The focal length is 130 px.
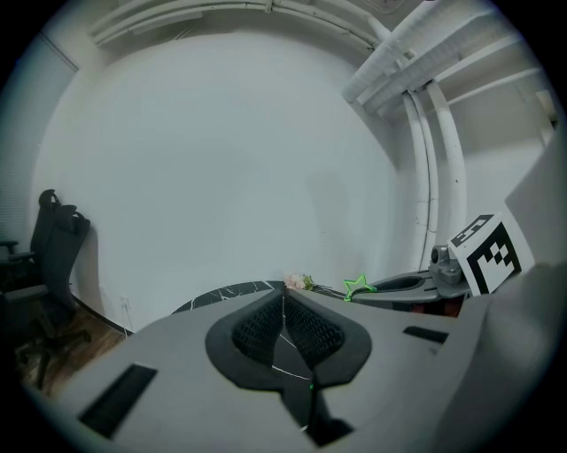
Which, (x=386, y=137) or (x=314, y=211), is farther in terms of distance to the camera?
(x=386, y=137)

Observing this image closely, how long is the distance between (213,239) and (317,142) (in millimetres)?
838

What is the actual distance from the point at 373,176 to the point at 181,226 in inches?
51.61

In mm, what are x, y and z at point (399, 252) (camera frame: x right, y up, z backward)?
(995, -231, -941)

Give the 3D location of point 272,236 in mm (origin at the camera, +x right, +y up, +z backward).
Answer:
(-63, -59, -731)

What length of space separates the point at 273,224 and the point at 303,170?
36.0 centimetres

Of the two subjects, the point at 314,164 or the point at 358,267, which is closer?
the point at 314,164

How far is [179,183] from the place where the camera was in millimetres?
599

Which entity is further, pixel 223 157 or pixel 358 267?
pixel 358 267

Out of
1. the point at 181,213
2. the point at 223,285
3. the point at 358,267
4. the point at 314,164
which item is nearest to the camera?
the point at 181,213

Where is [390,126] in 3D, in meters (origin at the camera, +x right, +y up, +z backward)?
(1.026, 0.959, -0.914)

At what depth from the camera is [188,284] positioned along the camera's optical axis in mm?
641

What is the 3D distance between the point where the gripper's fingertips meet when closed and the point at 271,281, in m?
0.696

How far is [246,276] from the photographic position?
0.714m

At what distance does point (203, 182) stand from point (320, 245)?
2.484 ft

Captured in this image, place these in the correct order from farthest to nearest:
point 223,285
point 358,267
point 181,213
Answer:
point 358,267
point 223,285
point 181,213

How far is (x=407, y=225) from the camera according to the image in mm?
902

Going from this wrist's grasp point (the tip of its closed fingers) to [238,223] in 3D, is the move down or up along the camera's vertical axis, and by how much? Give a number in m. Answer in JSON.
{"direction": "up", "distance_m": 0.067}

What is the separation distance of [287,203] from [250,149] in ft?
1.191

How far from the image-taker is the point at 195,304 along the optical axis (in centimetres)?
43.9

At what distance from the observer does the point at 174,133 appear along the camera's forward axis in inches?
22.01

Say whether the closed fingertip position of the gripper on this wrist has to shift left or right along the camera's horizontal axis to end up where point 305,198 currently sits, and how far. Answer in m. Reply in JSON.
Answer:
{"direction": "right", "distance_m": 0.115}

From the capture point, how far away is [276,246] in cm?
74.1

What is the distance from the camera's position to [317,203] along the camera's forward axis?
30.66 inches

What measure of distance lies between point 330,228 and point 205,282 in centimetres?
80.7

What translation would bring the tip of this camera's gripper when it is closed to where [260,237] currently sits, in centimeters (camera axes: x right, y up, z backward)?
(-13.3, -1.0, -60.8)

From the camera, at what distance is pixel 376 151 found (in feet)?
2.860
